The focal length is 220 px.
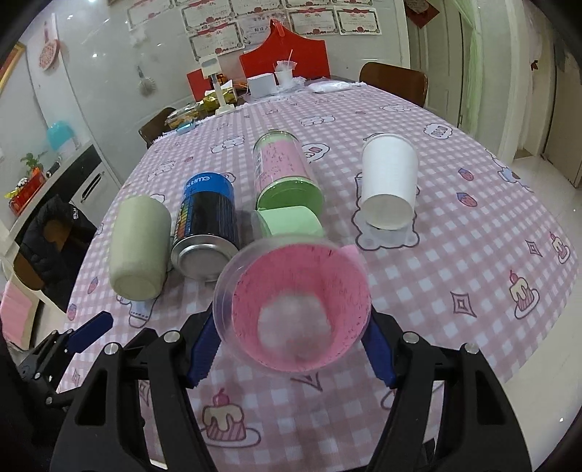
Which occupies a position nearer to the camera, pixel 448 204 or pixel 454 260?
pixel 454 260

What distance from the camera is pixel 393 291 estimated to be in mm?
172

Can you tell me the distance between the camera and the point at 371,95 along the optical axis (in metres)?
0.559

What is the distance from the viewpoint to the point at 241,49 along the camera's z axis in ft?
2.823

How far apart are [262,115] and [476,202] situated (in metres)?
0.545

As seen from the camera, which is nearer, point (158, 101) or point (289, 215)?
point (289, 215)

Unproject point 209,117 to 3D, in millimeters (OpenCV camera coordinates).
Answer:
(-286, -420, 677)

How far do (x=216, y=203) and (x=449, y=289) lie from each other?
0.231m

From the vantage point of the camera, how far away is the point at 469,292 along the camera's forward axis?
0.149 meters

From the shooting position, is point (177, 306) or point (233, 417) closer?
point (233, 417)

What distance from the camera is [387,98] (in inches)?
20.49

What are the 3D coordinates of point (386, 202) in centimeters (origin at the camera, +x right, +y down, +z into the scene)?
(8.5, -3.0, 18.7)

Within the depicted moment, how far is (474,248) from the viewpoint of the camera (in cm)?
17.6

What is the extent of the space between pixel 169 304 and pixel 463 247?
0.312 metres

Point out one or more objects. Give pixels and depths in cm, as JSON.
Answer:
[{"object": "green cup", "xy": [291, 225], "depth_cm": 17.1}, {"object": "white paper cup", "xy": [389, 189], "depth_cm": 18.0}, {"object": "pale green roll", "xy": [138, 247], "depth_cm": 18.3}]

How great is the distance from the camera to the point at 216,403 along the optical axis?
13.2cm

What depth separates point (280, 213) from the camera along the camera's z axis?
176mm

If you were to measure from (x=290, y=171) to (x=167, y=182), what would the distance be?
316mm
